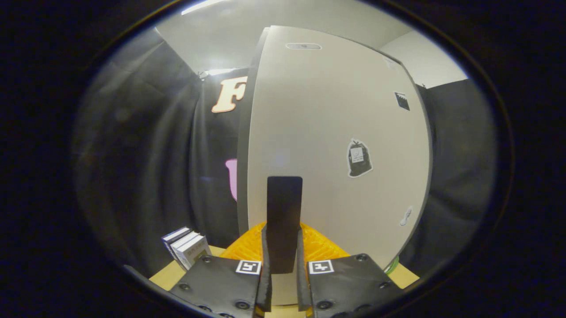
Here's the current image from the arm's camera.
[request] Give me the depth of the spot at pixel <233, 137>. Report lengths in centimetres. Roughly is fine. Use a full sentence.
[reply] The distance from the camera to the spot at pixel <233, 137> is 64 cm.
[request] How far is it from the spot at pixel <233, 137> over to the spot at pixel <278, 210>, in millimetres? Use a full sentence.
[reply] The spot at pixel <233, 137> and the spot at pixel <278, 210> are 608 mm apart.
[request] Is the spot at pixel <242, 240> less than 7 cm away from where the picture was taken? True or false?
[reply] False.
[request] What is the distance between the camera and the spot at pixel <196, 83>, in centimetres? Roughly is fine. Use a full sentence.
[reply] Relative to the camera, the spot at pixel <196, 83> sits at a depth of 64 cm.
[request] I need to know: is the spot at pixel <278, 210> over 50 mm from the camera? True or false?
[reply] True.
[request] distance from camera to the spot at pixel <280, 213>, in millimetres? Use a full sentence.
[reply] The camera is separated from the spot at pixel <280, 213> by 113 mm.
